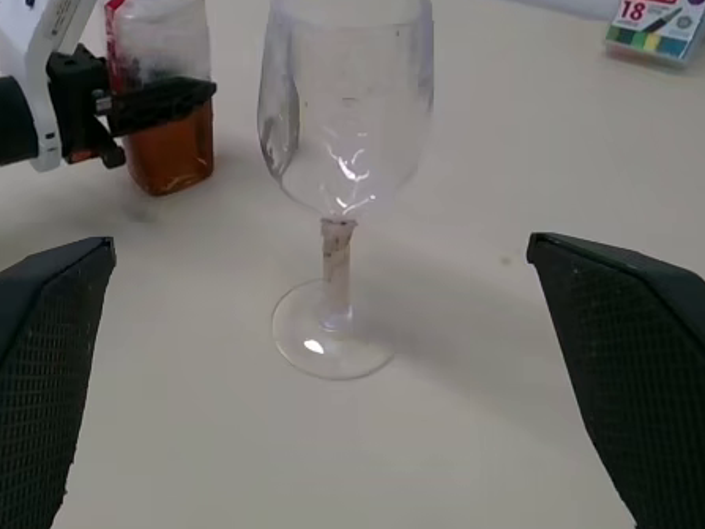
Query: How wide do my fingers need to spread to hold the reddish-brown drink at 177,149 in cm? A rough figure will do. Spell it out.
Result: six centimetres
Query: depth of the reddish-brown drink at 177,149
Use cm. A rough figure will do. Spell it out.
Result: forty centimetres
